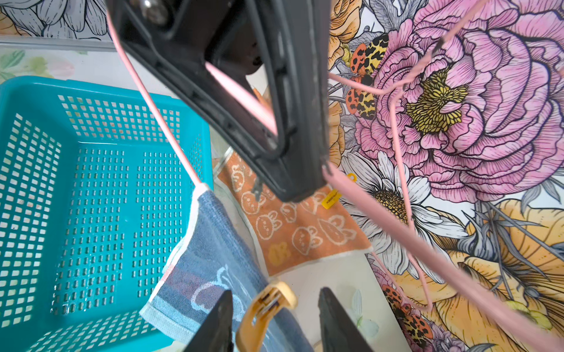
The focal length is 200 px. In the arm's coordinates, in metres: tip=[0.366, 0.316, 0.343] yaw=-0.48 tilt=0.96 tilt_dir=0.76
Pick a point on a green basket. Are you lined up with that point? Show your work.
Green basket: at (97, 187)
Where the gripper would land if lowered vertically: (275, 296)
Offset right in the image ~ -0.201 m
Offset up in the image ~ 0.141 m
Image right, in the arm's axes = (cos(yaw), sin(yaw)) = (cos(-0.48), sin(-0.48)) = (0.887, -0.462)
Image up, in the arm's axes = (-sin(yaw), cos(yaw)) = (0.462, 0.887)
Move = offset right * image right + offset up * image up = -0.201 * (0.887, -0.462) + 0.141 * (0.462, 0.887) = (-0.113, 0.218) m
New position = tip + move = (0.366, 0.316) + (-0.113, 0.218) = (0.253, 0.534) m
Distance to move = sqrt((-0.113)**2 + 0.218**2) = 0.246 m
Lined up (within 0.02 m)? 0.246 >= 0.02, so no
